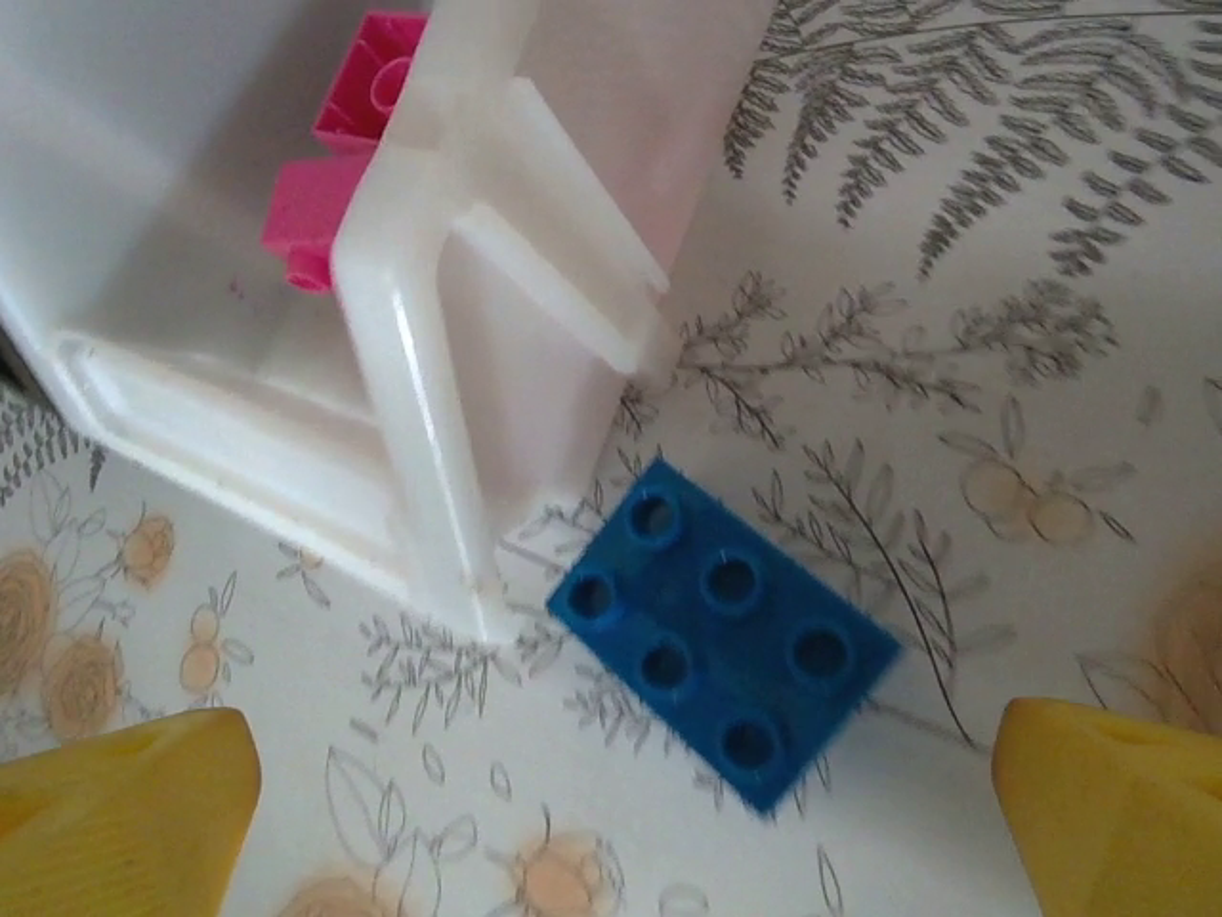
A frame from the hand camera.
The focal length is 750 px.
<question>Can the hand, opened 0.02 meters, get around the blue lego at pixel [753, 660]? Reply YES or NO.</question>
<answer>NO</answer>
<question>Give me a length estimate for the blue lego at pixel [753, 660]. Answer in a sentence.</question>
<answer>The longest side of the blue lego at pixel [753, 660] is approximately 0.046 meters.</answer>
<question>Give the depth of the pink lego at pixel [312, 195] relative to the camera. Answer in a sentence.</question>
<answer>The picture puts the pink lego at pixel [312, 195] at a depth of 0.148 meters.</answer>
